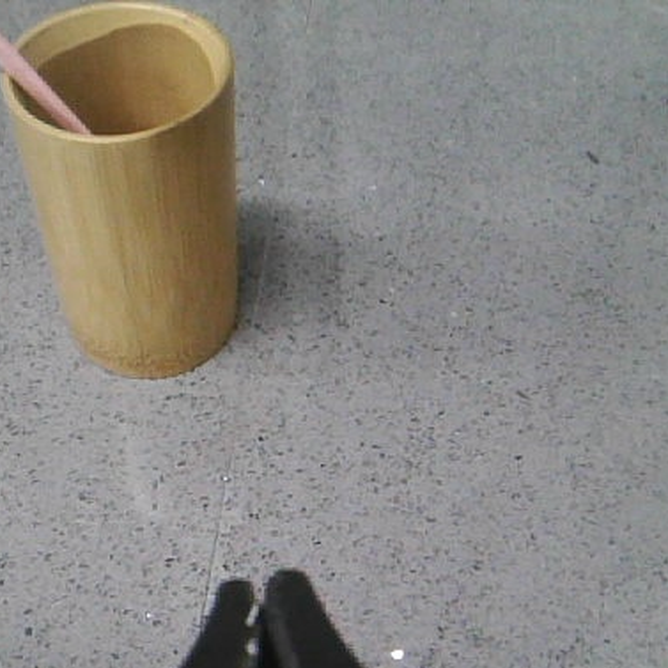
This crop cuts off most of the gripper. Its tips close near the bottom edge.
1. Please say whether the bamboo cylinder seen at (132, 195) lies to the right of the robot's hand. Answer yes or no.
no
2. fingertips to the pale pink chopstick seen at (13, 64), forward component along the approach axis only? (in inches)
approximately 8.6in
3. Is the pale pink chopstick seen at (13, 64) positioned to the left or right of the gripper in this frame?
left
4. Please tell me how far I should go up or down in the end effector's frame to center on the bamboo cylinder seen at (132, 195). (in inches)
1.3in up
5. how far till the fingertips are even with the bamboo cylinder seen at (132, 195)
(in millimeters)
approximately 208mm
